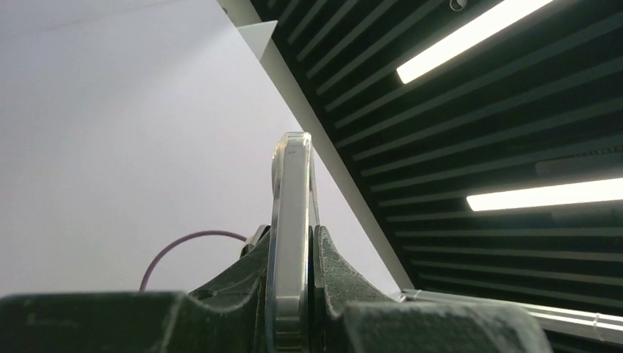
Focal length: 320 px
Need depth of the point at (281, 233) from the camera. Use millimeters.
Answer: 89 mm
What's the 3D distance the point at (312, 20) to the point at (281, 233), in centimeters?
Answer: 318.9 cm
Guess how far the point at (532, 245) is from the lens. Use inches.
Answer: 92.8 in
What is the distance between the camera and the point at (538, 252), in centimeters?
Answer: 232.3 cm
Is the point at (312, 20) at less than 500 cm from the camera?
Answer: yes
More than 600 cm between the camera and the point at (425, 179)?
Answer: no
